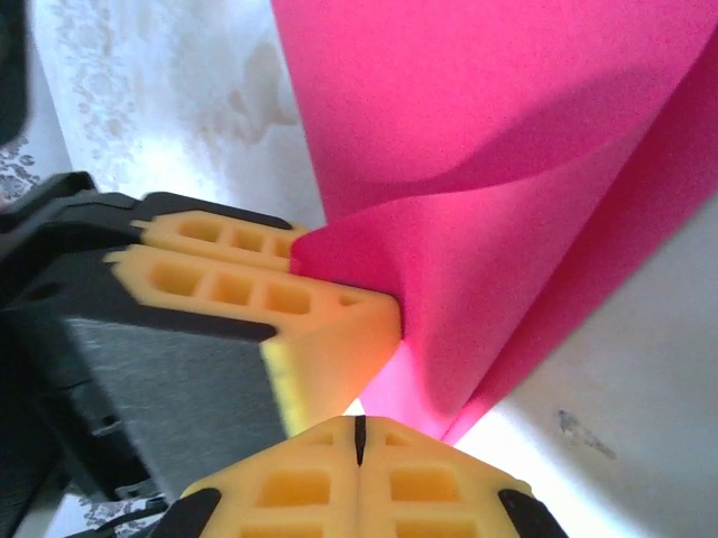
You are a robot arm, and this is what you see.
Which is closer: pixel (x=677, y=136), pixel (x=549, y=334)?
=> pixel (x=677, y=136)
Does the gap between the lens and pixel (x=611, y=303) exceed 5 centimetres? Return a boolean.
=> true
Where along the depth axis is pixel (x=608, y=360), counting from the camera (cm)? A rough figure will do. Don't use digits.
=> seven centimetres
Which is the closer of the two, pixel (x=331, y=319) or pixel (x=336, y=150)?
=> pixel (x=331, y=319)
Estimate depth: pixel (x=56, y=436). [cm] A rough figure will do. Don't use digits.
=> ten centimetres
I need the actual distance from pixel (x=56, y=436) to pixel (x=336, y=150), not the on-screen one. [cm] A rough figure will do. Don't use digits.
=> nine centimetres
